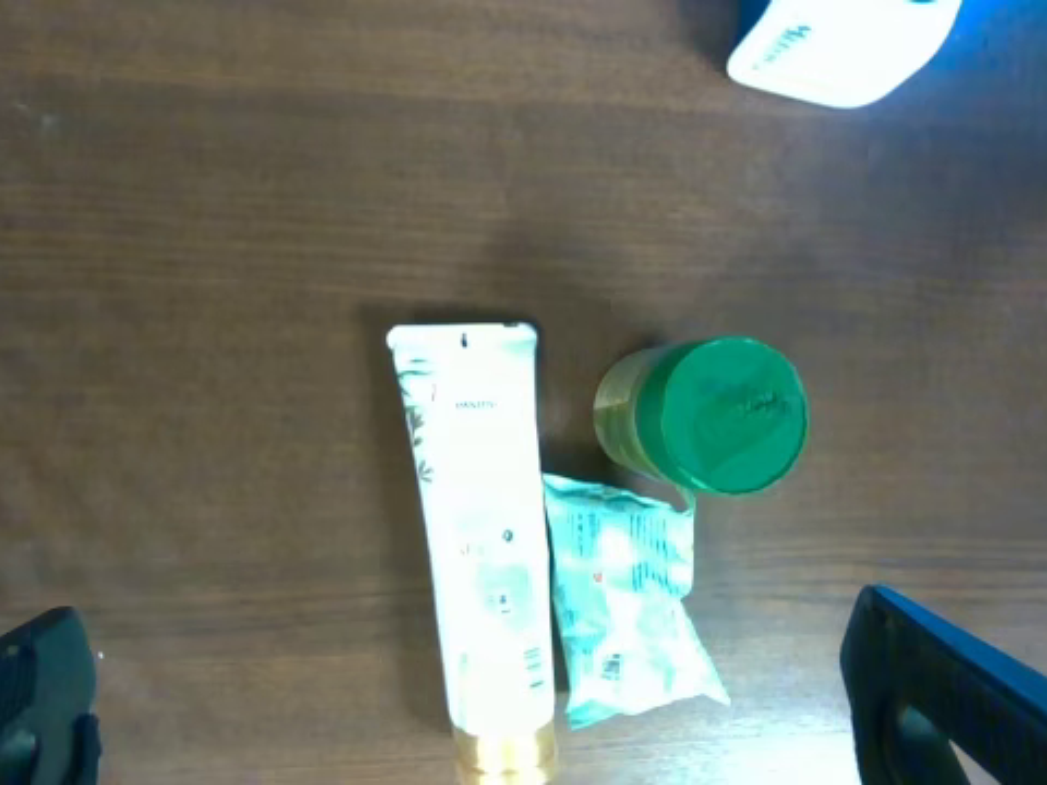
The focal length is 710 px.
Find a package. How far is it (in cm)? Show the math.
Pixel: (640, 666)
Opposite edges: (612, 490), (648, 709)
Size in the image = sqrt((648 - 612)^2 + (709 - 490)^2) = 222 px
Actual size ≈ 10.9 cm
Distance from the camera = focal length * actual size / size in the image = 710 * 10.9 / 222 = 34.9 cm
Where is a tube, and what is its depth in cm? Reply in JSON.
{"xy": [465, 363], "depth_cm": 34.0}
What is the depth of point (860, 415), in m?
0.390
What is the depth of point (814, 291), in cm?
38.8
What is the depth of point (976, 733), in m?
0.068
